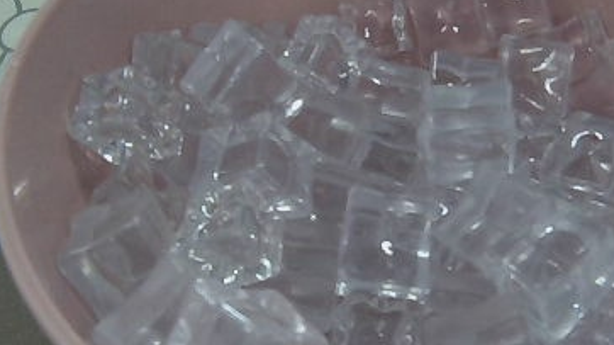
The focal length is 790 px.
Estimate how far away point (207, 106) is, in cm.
20.3
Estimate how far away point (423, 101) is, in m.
0.224
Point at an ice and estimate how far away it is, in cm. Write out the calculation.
Pixel: (385, 228)
Edge pixels: (341, 239), (429, 246)
Size in pixels = √((429 − 341)² + (246 − 239)²) = 88 px
Actual size ≈ 2.2 cm
Depth = focal length × actual size / size in pixels = 790 × 2.2 / 88 = 19.8 cm
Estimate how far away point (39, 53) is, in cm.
17.6
